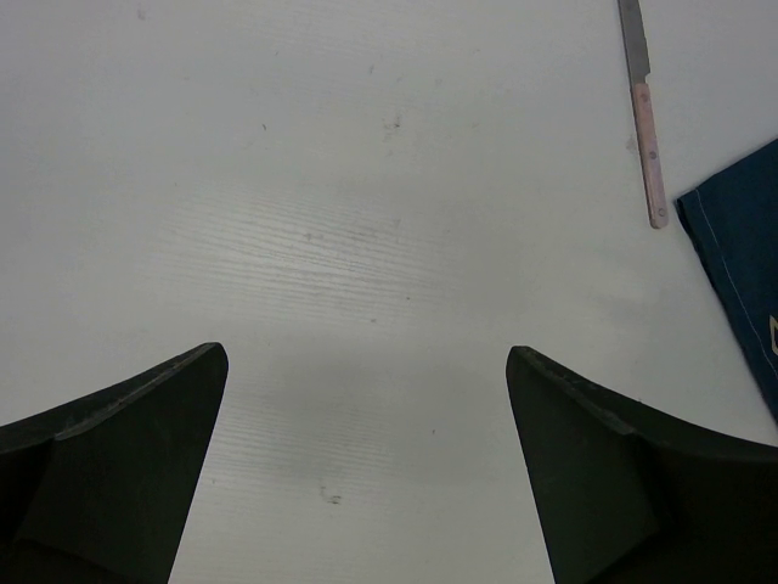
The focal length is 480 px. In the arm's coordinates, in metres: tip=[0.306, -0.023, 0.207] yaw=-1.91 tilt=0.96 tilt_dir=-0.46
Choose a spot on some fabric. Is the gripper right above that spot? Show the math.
Fabric: pixel (727, 213)
Spot straight below the gripper: (330, 340)
Gap right in the image ~ 0.316 m
Gap up in the image ~ 0.102 m
Image right, in the arm's axes = (cos(yaw), sin(yaw)) = (cos(-1.91), sin(-1.91)) = (-0.333, -0.943)
Image up, in the arm's axes = (-sin(yaw), cos(yaw)) = (0.943, -0.333)
Move = gap right * image right + gap up * image up = 0.316 * (-0.333, -0.943) + 0.102 * (0.943, -0.333) = (-0.009, -0.332) m
Goal = tip + move = (0.306, -0.023) + (-0.009, -0.332) = (0.297, -0.355) m
Length of the move = sqrt((-0.009)**2 + (-0.332)**2) = 0.332 m
Lined up (within 0.02 m)? 0.332 >= 0.02, so no
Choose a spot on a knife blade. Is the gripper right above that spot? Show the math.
Knife blade: pixel (636, 45)
Spot straight below the gripper: (330, 340)
Gap right in the image ~ 0.238 m
Gap up in the image ~ 0.234 m
Image right, in the arm's axes = (cos(yaw), sin(yaw)) = (cos(-1.91), sin(-1.91)) = (-0.333, -0.943)
Image up, in the arm's axes = (-sin(yaw), cos(yaw)) = (0.943, -0.333)
Move = gap right * image right + gap up * image up = 0.238 * (-0.333, -0.943) + 0.234 * (0.943, -0.333) = (0.141, -0.302) m
Goal = tip + move = (0.306, -0.023) + (0.141, -0.302) = (0.447, -0.325) m
Length of the move = sqrt(0.141**2 + (-0.302)**2) = 0.333 m
Lined up (within 0.02 m)? 0.333 >= 0.02, so no
